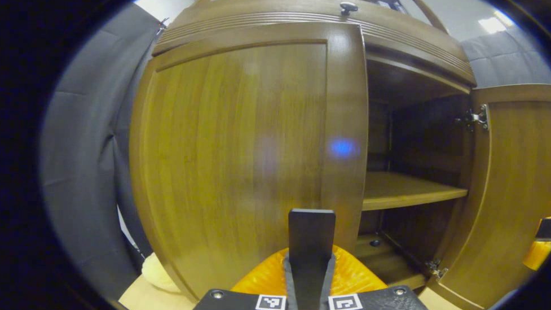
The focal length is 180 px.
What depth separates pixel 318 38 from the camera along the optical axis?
0.142 m

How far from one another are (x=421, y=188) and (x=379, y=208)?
0.464 feet

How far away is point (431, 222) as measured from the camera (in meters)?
0.295

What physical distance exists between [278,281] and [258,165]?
10.9cm

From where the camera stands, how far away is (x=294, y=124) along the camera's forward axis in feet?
0.502

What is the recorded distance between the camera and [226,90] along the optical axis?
163 mm

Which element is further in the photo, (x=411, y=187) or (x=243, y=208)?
(x=411, y=187)

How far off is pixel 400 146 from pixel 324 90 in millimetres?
480

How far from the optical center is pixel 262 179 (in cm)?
16.2

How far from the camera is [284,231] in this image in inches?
6.31

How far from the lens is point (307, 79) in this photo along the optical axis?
0.486 feet

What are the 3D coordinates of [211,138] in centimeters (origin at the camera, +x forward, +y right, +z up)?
(17.0, -6.4, 1.8)

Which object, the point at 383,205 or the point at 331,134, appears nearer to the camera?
the point at 331,134

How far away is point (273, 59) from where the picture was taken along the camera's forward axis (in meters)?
0.152

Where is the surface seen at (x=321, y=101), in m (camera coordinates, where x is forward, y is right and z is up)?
(0.147, 0.039, 0.053)

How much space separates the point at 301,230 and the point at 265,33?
215mm

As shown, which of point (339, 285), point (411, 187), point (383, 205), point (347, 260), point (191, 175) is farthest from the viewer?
point (411, 187)

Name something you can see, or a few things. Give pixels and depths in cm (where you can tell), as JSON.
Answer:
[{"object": "brown wooden shoe cabinet", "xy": [307, 8]}, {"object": "dark flat handle", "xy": [311, 234], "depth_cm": 11.9}]
